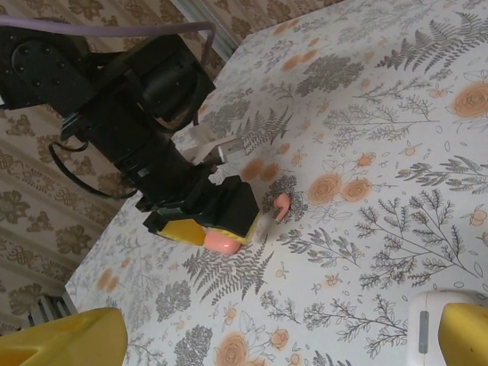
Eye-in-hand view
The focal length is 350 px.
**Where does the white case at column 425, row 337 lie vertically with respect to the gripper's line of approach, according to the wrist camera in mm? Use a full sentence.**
To line the gripper up with the white case in its own frame, it must move 107 mm down.

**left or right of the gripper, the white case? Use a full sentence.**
For alignment with the white case, the direction of travel is right.

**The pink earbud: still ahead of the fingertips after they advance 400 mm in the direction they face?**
No

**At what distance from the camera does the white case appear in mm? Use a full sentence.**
Measured from the camera, the white case is 220 mm away.

